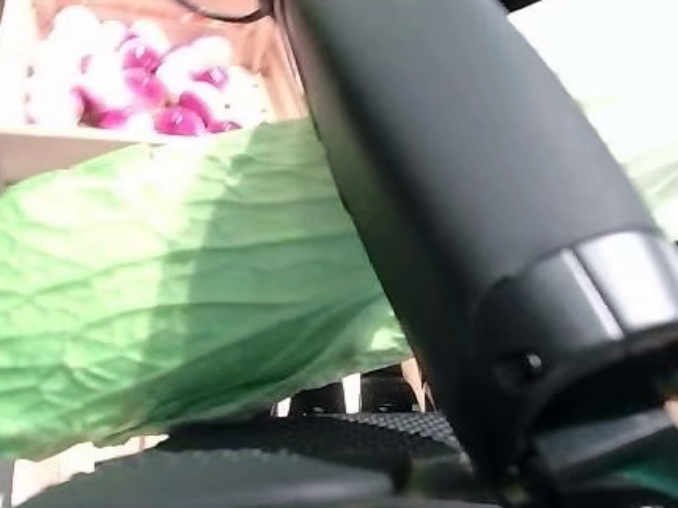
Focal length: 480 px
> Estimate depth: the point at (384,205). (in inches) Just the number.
2.7
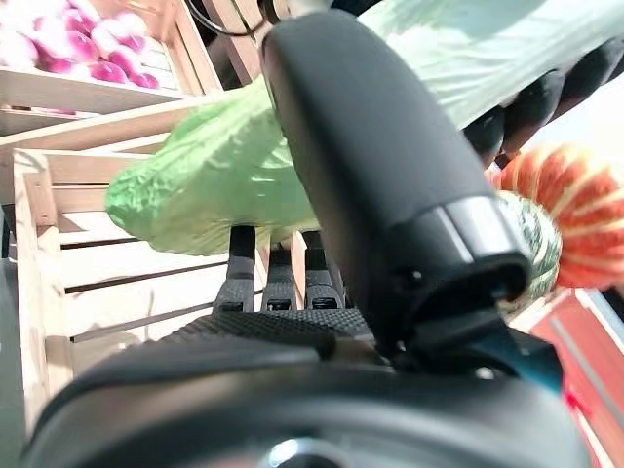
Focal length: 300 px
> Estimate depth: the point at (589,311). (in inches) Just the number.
20.1
